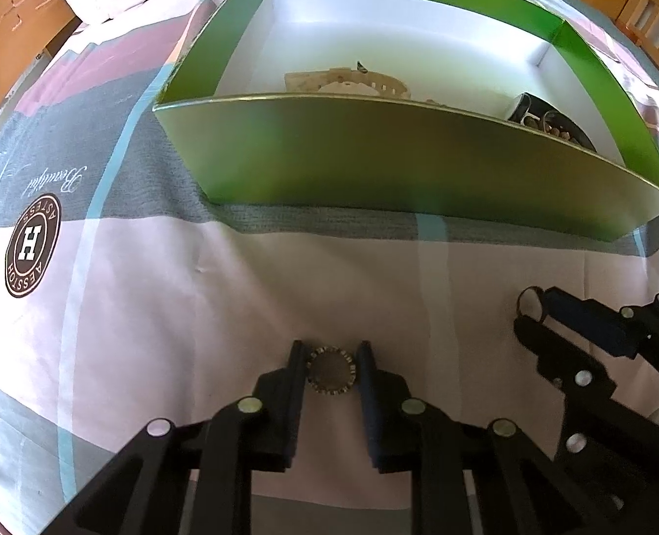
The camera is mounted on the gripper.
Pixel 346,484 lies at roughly 10.8 centimeters from the camera.
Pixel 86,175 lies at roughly 15.5 centimeters from the camera.
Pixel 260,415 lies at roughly 7.6 centimeters from the camera.
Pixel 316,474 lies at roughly 10.9 centimeters from the camera.
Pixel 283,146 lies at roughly 10.2 centimeters from the camera.
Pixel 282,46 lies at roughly 19.0 centimeters from the camera.
